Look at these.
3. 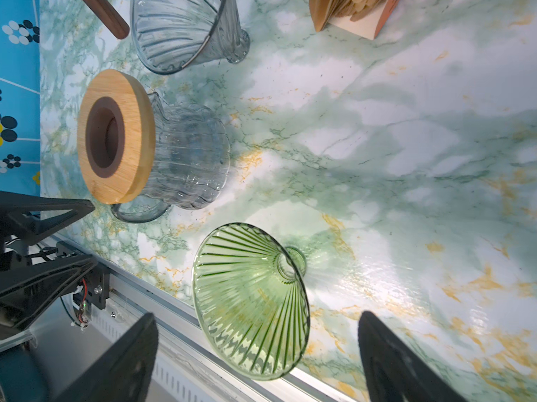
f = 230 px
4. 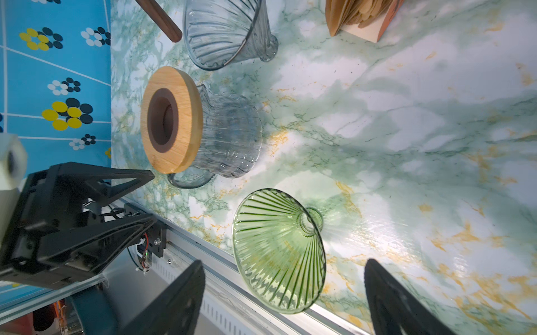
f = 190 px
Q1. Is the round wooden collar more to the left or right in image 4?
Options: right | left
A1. left

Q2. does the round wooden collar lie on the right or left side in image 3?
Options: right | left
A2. left

